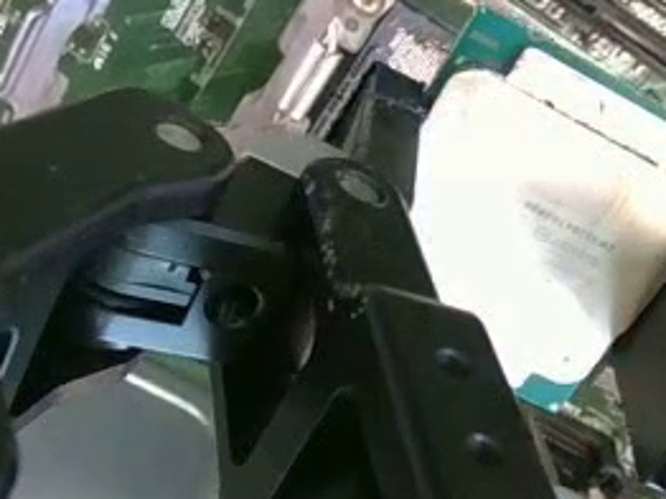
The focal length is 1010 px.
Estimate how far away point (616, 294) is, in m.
0.151
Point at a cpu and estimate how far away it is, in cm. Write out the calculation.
Position in the image: (547, 225)
Opposite edges: (422, 121), (652, 294)
Size in pixels = √((652 − 422)² + (294 − 121)²) = 288 px
Physical size ≈ 4.3 cm
Distance from the camera = focal length × physical size ÷ size in pixels = 1010 × 4.3 ÷ 288 = 15.1 cm
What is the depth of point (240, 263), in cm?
10.6
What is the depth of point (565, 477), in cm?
27.6
